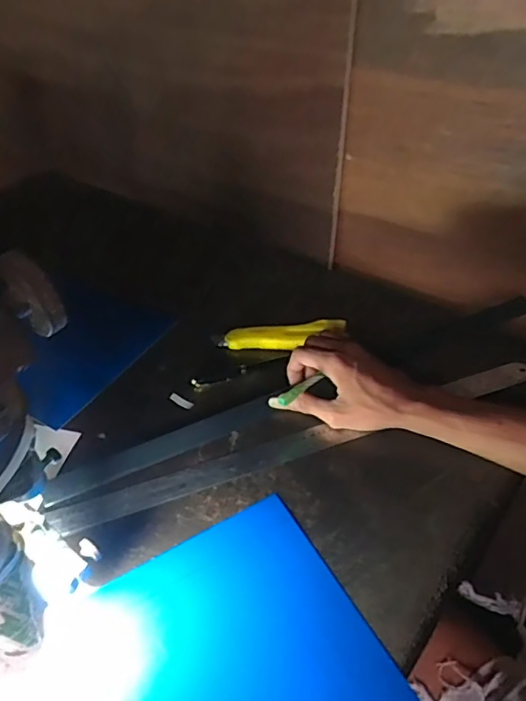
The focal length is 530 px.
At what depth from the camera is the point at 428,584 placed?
0.41 metres

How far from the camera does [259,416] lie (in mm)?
544

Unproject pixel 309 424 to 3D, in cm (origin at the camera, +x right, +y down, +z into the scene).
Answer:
(4.7, 7.6, 53.4)

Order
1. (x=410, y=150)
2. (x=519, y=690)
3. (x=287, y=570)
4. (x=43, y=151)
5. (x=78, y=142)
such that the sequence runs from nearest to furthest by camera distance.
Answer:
(x=287, y=570)
(x=519, y=690)
(x=410, y=150)
(x=78, y=142)
(x=43, y=151)

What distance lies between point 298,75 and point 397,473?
0.67 metres

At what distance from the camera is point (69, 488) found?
0.49 meters

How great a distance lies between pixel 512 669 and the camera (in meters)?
0.49

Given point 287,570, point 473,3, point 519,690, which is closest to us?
point 287,570

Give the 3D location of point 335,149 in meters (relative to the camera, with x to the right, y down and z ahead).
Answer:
(0.120, -0.331, 0.895)

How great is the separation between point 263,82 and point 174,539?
763mm

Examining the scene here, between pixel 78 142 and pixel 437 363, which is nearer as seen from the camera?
pixel 437 363

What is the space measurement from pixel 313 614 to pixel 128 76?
108.5 cm

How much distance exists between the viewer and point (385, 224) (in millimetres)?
899

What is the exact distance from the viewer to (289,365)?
55.9cm

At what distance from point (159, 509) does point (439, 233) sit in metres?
0.62

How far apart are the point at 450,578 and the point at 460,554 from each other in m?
0.02

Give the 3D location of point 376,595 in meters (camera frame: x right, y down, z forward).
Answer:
(0.088, 0.191, 0.402)

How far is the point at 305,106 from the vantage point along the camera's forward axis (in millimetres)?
883

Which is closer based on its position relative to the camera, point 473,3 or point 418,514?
point 418,514

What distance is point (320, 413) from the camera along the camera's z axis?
528 millimetres

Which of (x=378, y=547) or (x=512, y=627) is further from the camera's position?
(x=512, y=627)

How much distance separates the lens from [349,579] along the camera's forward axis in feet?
1.35

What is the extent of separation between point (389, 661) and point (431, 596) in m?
0.06
